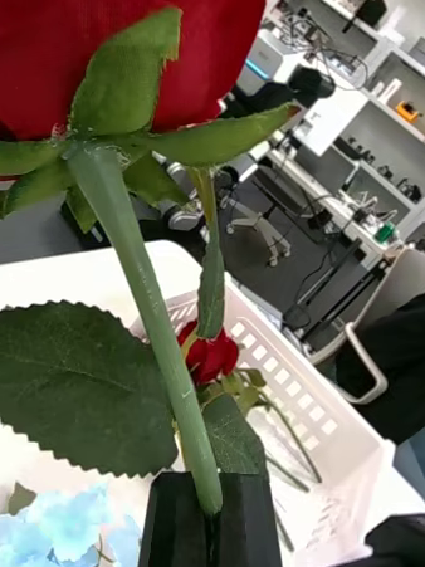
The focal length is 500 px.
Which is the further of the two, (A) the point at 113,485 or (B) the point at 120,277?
(B) the point at 120,277

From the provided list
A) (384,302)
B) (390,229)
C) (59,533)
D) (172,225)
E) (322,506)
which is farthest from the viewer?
(390,229)

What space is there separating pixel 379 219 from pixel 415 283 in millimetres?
1365

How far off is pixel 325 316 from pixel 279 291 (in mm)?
362

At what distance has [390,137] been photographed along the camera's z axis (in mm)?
5387

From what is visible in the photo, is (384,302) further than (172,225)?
No

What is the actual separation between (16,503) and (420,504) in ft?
2.411

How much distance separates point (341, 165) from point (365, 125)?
9.669ft

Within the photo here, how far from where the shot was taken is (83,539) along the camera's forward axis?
36.5 cm

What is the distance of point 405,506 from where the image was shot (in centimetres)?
86.7

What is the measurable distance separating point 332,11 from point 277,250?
136.06 inches

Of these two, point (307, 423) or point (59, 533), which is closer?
point (59, 533)

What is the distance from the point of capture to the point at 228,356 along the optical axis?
665mm

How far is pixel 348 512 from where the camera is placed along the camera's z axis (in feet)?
2.029

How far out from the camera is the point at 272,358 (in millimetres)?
783

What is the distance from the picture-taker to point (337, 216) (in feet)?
8.947

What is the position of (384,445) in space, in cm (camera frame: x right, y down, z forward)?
(24.4, 23.0, 71.9)

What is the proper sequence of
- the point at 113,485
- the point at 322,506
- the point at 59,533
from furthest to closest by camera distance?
the point at 322,506 > the point at 113,485 > the point at 59,533

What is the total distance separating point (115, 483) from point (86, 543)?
17.4 cm

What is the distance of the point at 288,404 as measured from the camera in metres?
0.780

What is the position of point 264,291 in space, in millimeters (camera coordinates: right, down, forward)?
(337, 44, 3211)

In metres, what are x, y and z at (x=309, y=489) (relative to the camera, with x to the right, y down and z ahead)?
(0.137, 0.289, 0.718)

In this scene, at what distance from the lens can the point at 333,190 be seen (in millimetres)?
2992
